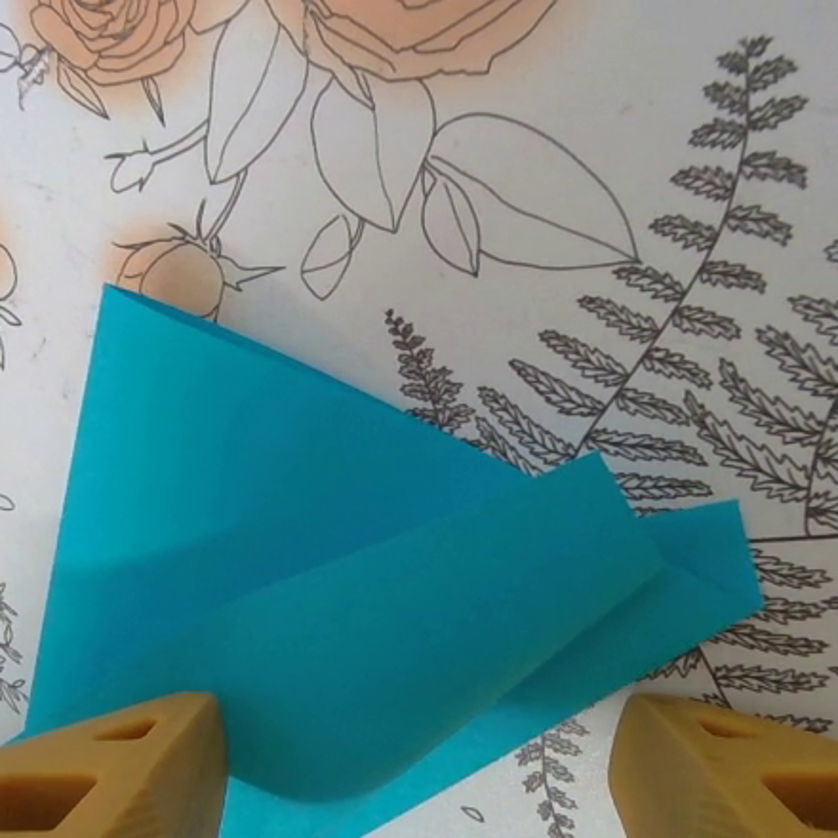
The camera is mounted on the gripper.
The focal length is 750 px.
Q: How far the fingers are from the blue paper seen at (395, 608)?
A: 2.0 cm
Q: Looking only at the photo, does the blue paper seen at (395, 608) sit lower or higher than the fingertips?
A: higher
